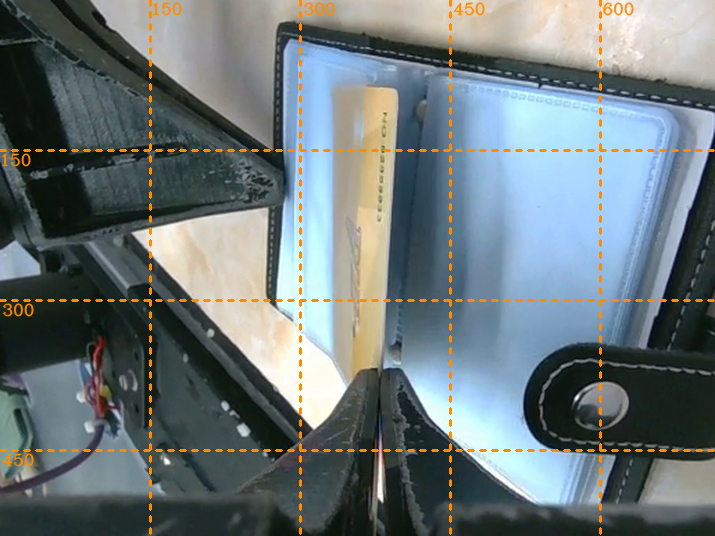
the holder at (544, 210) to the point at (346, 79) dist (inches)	2.9
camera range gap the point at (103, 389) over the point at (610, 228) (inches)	12.5
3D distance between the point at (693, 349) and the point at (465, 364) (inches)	2.4
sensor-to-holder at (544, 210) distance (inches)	5.2
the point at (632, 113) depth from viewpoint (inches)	4.5
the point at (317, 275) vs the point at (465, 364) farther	point at (317, 275)
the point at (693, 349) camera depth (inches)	4.5
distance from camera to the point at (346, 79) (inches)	6.9
